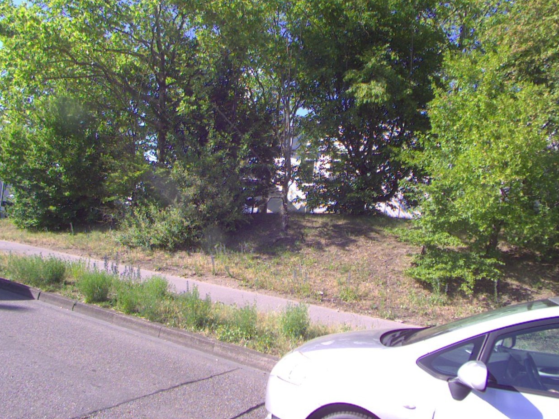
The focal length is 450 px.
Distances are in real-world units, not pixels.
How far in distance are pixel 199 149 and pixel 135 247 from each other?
4036mm

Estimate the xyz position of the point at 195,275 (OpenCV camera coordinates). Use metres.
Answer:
(-2.25, 1.71, 11.71)

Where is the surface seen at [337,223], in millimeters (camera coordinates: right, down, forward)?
(1928, 483, 15071)

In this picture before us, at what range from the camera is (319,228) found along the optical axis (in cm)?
1467

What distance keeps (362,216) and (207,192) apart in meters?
5.55

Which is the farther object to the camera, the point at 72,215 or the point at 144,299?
the point at 72,215

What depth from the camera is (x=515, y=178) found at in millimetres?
8434

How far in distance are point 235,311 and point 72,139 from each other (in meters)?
12.9

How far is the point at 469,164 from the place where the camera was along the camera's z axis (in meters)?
9.27

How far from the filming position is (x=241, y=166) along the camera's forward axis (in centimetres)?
1552

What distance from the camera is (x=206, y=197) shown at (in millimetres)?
14606

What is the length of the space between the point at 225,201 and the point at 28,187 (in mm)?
9004

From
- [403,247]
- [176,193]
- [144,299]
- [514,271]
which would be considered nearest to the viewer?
[144,299]

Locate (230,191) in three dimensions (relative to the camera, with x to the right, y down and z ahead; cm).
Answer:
(-168, -58, 1527)

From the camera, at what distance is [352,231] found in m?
14.2

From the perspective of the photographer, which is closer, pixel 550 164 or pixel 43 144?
pixel 550 164

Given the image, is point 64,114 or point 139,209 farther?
point 64,114

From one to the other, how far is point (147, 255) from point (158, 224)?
48.5 inches

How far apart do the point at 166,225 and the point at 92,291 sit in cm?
669

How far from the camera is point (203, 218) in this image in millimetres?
14027

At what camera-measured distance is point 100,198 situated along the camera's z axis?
1751cm

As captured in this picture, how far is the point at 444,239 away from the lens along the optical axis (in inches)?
394

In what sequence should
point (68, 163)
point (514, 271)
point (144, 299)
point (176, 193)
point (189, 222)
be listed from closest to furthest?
point (144, 299)
point (514, 271)
point (189, 222)
point (176, 193)
point (68, 163)
